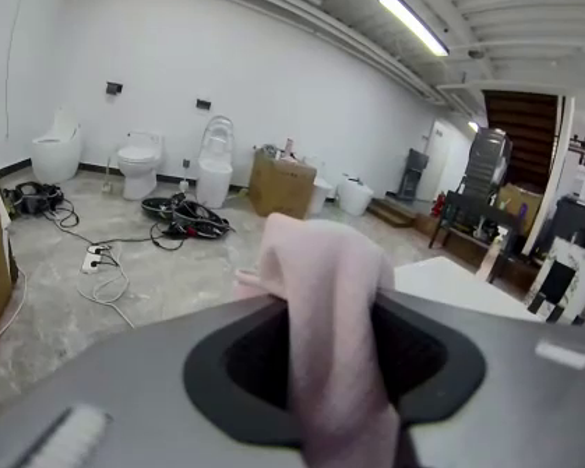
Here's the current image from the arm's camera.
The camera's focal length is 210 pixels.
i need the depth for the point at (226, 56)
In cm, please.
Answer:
194.3 centimetres
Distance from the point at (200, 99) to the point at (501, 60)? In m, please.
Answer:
4.058 metres
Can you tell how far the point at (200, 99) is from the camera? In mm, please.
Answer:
2125 millimetres
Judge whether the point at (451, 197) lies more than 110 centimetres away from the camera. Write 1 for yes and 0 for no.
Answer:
1
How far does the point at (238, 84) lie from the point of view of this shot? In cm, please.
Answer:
216.6 centimetres
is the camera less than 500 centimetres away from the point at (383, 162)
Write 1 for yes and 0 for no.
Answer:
1
